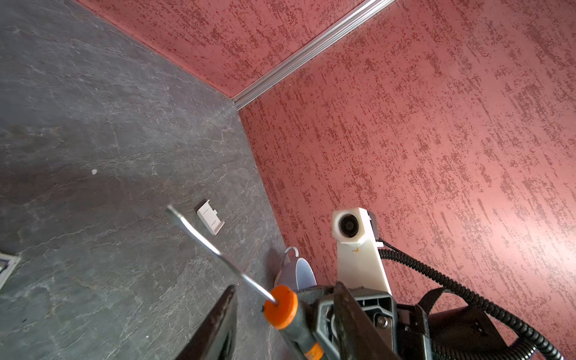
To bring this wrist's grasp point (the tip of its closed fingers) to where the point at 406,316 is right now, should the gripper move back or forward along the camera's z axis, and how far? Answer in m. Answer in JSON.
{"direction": "forward", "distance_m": 0.065}

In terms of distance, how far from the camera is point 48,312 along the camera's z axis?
0.18 metres

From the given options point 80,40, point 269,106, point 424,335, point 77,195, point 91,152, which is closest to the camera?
point 424,335

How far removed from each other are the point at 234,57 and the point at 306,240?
22.62 inches

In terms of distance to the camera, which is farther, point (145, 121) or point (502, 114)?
point (502, 114)

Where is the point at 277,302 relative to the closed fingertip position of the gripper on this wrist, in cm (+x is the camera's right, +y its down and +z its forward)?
(-0.3, 0.9, 1.1)

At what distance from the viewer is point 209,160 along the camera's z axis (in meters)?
0.47

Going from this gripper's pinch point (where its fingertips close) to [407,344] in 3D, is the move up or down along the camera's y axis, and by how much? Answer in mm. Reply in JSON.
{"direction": "down", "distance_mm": 62}

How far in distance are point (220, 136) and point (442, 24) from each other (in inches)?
26.45

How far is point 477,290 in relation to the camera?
519 millimetres

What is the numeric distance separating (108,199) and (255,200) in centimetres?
35.4

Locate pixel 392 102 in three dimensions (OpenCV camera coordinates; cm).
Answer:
(31.3, -21.0, 59.5)

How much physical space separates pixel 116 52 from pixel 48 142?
0.22 m

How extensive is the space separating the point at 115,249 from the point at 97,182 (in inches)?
3.28

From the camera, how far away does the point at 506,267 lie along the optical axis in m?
0.50

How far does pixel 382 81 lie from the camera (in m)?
0.60

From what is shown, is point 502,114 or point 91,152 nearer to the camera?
point 91,152

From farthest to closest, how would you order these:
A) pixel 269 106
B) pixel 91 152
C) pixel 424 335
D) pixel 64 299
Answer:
1. pixel 269 106
2. pixel 91 152
3. pixel 64 299
4. pixel 424 335

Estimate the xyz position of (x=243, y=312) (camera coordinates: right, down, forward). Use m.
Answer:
(-0.080, 0.236, 0.382)

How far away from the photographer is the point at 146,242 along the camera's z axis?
27.9cm

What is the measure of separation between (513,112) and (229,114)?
2.486ft

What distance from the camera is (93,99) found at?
29.1cm

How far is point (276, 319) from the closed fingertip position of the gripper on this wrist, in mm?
19

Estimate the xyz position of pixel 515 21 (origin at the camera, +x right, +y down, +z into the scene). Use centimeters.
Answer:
(56.8, -36.4, 50.0)

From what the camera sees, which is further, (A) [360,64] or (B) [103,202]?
(A) [360,64]

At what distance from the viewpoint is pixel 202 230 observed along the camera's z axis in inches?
14.72

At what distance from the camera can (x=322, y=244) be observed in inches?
26.07
